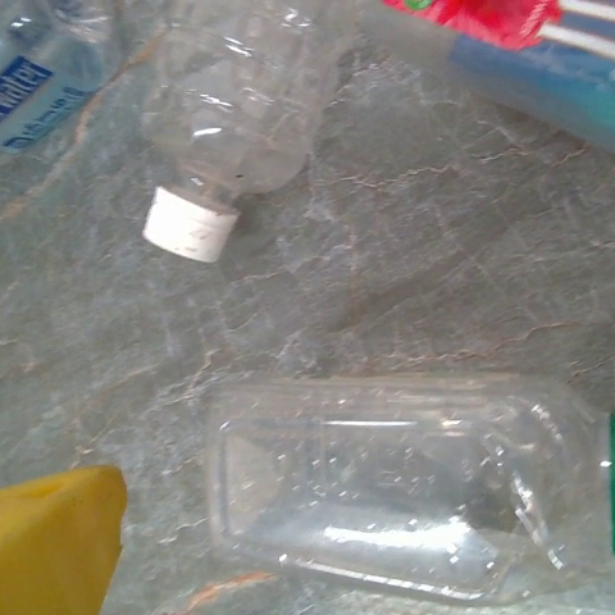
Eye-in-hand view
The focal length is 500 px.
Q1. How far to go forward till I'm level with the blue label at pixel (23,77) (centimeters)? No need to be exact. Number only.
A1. 20

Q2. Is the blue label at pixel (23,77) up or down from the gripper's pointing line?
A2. up

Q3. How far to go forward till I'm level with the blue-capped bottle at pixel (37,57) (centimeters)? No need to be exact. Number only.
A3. 20

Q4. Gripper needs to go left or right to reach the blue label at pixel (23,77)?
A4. left

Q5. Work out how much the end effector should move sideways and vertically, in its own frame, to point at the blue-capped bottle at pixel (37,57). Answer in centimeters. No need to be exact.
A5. 17 to the left / 7 up

